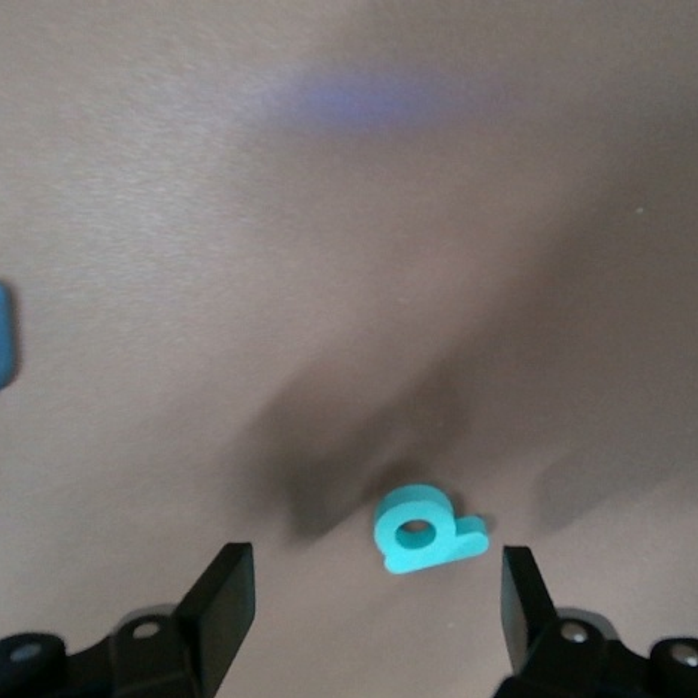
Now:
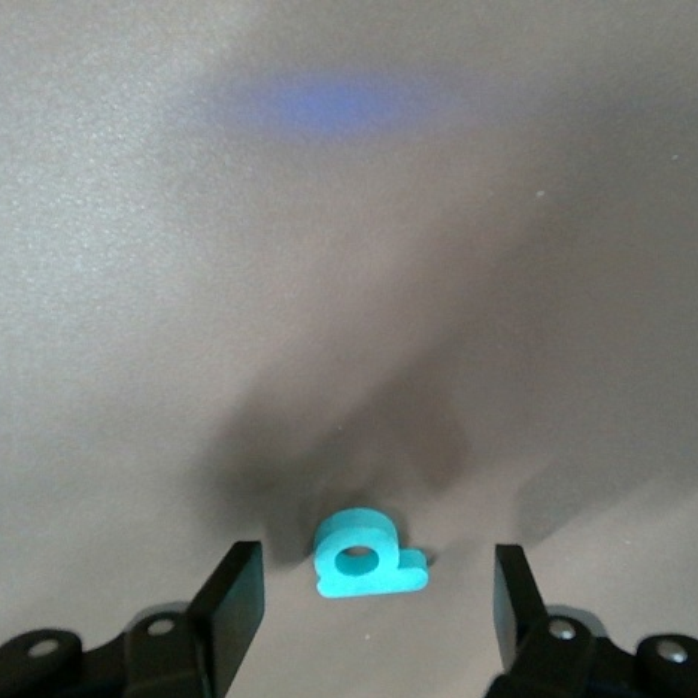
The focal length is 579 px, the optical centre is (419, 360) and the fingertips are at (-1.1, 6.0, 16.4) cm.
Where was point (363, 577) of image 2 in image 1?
[424, 550]
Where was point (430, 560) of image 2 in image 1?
[489, 525]
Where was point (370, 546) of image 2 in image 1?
[426, 520]
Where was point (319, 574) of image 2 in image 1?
[382, 551]
